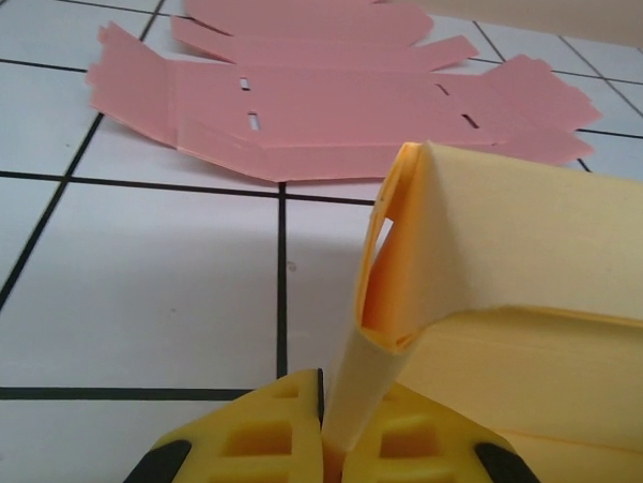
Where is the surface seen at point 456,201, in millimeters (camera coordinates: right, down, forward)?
(19, -6, 61)

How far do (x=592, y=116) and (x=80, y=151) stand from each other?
309 mm

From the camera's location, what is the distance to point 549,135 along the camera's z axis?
10.51 inches

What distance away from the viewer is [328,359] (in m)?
0.15

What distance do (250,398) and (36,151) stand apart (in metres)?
0.19

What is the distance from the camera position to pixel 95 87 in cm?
19.9

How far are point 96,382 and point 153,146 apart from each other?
127 millimetres

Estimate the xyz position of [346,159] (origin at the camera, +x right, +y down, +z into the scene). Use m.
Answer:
(0.014, -0.045, 0.232)

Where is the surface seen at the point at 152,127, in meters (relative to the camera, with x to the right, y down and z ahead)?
(-0.086, -0.057, 0.214)

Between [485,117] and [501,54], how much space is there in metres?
0.14

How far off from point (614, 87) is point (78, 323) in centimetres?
45.4

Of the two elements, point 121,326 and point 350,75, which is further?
point 350,75

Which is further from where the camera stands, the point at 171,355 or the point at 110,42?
the point at 110,42

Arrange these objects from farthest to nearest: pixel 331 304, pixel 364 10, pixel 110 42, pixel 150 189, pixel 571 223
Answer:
pixel 364 10 > pixel 110 42 > pixel 150 189 > pixel 331 304 > pixel 571 223

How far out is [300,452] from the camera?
6.1 cm

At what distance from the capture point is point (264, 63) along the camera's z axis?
297 millimetres

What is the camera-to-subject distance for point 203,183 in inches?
8.14

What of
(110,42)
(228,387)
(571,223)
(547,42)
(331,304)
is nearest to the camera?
(571,223)

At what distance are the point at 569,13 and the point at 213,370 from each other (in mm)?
548

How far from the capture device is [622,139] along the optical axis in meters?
0.31

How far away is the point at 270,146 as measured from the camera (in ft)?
0.75

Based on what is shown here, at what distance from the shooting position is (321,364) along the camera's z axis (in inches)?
6.00
